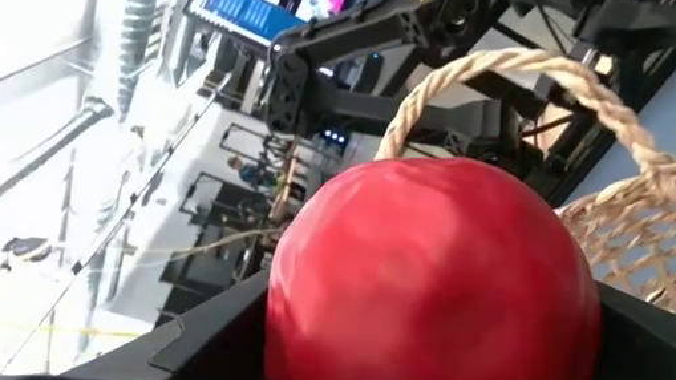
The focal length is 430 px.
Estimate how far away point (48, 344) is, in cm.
406.7
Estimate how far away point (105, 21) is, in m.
4.032
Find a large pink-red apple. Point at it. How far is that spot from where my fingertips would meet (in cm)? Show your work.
Where the fingertips would meet: pixel (421, 289), depth ~ 11.0 cm
Large pink-red apple: pixel (433, 314), depth ~ 6.7 cm
Forward = object depth - fingertip depth = 6.7 - 11.0 = -4.3 cm
Right of the fingertips ~ -0.2 cm
Down from the fingertips ~ -0.3 cm
Total distance = sqrt(forward**2 + right**2 + down**2) = sqrt((-4.3)**2 + (-0.2)**2 + (-0.3)**2) = 4.3 cm
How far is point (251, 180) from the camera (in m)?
4.899
